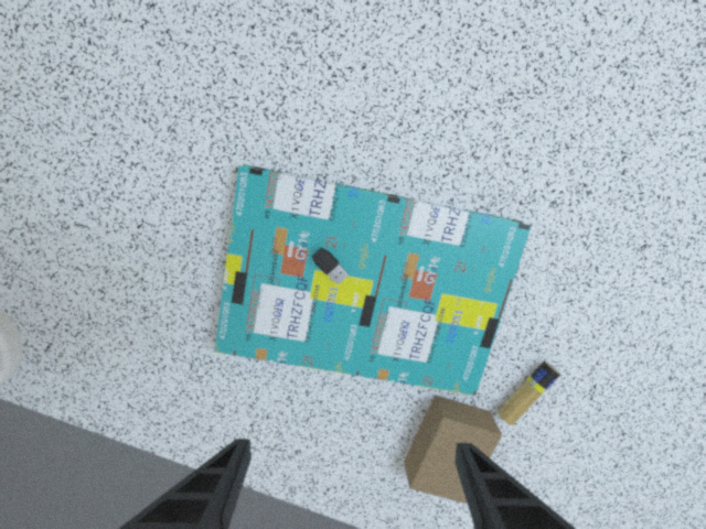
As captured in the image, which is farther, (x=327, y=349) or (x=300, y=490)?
(x=300, y=490)

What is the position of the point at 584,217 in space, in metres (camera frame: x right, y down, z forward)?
(0.192, -0.039, 0.370)

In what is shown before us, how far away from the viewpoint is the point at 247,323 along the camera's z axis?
0.371 m

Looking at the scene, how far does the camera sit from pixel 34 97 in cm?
33.0

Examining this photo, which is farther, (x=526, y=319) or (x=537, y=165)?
(x=526, y=319)

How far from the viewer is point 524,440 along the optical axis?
43.4cm

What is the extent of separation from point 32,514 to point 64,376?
1533 mm

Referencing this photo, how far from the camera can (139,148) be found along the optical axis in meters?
0.343

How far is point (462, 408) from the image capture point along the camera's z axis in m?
0.408

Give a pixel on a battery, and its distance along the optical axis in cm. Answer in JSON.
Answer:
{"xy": [528, 392], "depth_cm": 39.9}

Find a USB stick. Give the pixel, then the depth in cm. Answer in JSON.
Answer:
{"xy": [329, 265], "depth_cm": 34.9}

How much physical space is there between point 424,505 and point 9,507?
1.670 metres

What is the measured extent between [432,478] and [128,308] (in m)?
0.306

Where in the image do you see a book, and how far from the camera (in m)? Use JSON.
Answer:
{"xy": [391, 292], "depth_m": 0.367}

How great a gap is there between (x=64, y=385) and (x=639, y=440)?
545mm

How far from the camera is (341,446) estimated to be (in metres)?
0.429

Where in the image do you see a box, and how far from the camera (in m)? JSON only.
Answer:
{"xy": [440, 443], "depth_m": 0.388}

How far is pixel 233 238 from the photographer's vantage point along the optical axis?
349 millimetres

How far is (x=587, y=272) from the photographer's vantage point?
384 millimetres

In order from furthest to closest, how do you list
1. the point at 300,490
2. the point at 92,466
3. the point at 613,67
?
the point at 92,466
the point at 300,490
the point at 613,67

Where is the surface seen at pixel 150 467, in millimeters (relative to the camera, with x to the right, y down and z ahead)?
(-654, 657, 1441)
